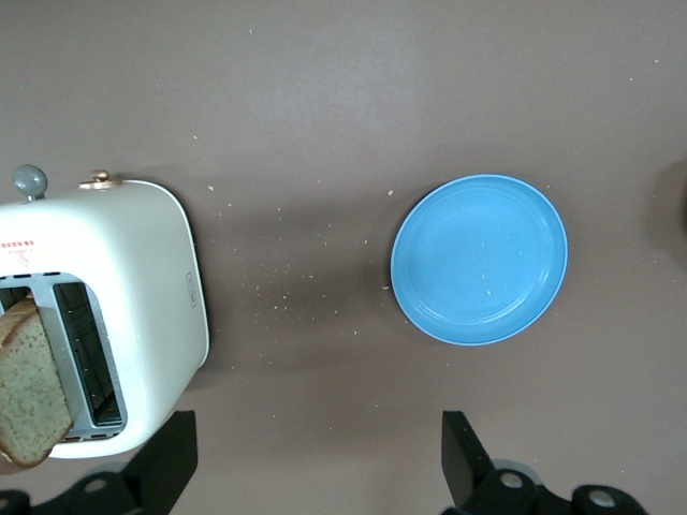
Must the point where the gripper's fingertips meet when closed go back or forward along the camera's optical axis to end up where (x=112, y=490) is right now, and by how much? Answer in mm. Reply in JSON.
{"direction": "back", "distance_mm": 63}

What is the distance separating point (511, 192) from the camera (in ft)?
1.48

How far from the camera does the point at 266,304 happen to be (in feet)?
1.62

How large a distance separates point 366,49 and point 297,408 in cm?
42.9

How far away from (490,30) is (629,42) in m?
0.15

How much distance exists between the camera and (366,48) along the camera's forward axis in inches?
16.58

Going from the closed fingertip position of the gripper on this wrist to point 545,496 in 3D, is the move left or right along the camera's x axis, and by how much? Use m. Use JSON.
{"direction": "right", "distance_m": 0.060}

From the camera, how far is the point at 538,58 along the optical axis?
1.403 ft

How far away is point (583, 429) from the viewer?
554 millimetres

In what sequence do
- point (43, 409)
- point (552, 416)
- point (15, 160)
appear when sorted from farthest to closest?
point (552, 416) → point (15, 160) → point (43, 409)

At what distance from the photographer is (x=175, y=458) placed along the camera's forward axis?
0.434ft

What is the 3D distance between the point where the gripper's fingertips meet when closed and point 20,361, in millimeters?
268

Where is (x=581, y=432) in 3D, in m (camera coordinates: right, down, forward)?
(0.316, 0.230, 0.555)

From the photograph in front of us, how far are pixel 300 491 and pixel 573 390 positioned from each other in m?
0.39

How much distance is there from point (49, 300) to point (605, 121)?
1.832 feet

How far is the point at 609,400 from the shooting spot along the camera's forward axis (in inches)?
21.35

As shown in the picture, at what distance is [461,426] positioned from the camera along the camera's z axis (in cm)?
13.3

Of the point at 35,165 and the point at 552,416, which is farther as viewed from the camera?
the point at 552,416

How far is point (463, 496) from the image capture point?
0.12m

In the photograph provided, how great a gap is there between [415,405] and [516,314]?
0.17 metres

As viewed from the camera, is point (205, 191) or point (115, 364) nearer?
point (115, 364)

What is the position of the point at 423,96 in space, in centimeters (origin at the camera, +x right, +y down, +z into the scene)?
(8.0, -17.4, 43.5)

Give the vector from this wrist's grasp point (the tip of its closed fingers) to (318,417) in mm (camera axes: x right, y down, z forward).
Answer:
(-27, 141, 376)

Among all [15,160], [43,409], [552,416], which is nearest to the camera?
[43,409]

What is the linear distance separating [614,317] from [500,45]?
34.9 cm

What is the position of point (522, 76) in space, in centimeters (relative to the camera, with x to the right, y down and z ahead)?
(18.4, -19.4, 43.2)

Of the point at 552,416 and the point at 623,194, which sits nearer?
the point at 623,194
